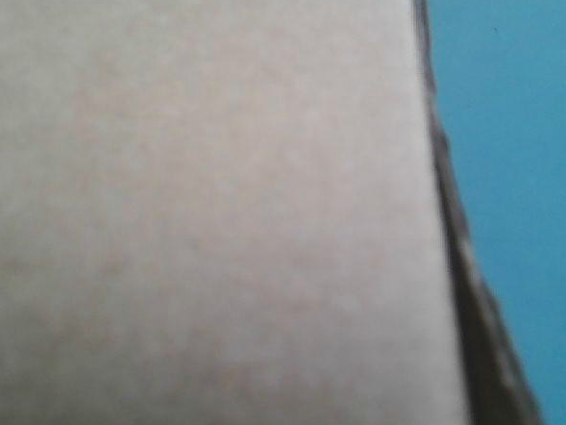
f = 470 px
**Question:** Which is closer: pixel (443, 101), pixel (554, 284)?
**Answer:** Pixel (554, 284).

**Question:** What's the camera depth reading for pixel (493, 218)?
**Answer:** 9.6 inches.

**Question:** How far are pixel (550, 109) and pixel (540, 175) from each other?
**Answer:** 1.8 inches.

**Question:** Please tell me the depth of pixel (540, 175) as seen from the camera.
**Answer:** 9.9 inches.

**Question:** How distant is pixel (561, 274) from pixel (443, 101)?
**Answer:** 4.4 inches.

